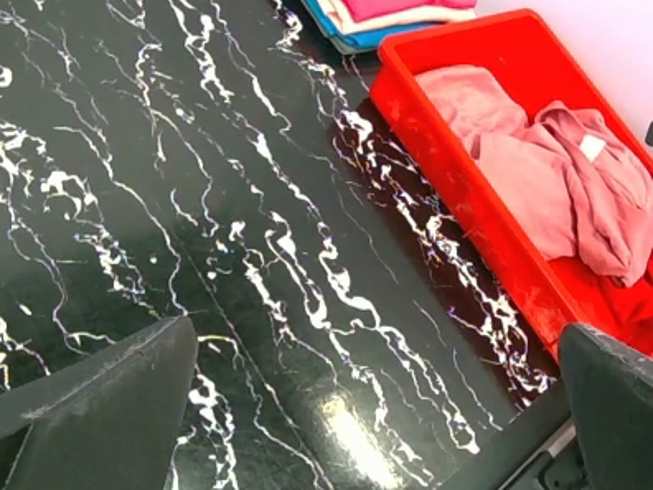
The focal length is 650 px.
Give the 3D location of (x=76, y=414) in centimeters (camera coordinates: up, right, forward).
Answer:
(-2.5, -3.7, 9.8)

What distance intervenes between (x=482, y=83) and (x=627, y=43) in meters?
0.19

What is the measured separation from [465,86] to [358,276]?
302 mm

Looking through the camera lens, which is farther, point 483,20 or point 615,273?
point 483,20

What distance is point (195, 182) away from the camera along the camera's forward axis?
0.60 m

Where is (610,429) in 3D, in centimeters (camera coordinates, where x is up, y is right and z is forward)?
(-3.5, 5.3, 11.5)

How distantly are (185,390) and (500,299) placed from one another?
0.57 metres

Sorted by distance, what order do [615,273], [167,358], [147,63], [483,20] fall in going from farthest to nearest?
1. [483,20]
2. [615,273]
3. [147,63]
4. [167,358]

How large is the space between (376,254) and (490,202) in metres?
0.12

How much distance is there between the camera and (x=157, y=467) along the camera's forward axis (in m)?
0.13

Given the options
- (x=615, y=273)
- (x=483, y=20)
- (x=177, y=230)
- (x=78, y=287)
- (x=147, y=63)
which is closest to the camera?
(x=78, y=287)

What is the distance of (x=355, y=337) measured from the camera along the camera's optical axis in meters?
0.58

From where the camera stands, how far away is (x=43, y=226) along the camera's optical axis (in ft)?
1.72

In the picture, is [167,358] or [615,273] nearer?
[167,358]

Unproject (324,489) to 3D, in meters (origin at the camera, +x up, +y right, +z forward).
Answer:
(-0.193, -0.001, 0.506)

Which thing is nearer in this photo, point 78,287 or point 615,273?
point 78,287

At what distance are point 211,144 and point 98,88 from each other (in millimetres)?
111

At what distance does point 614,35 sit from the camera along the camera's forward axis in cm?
78.6

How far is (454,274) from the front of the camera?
26.13 inches

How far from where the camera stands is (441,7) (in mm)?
787

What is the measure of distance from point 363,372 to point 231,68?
34.2 cm

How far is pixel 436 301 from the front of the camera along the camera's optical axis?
2.094 ft

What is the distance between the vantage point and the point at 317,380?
54.9 cm
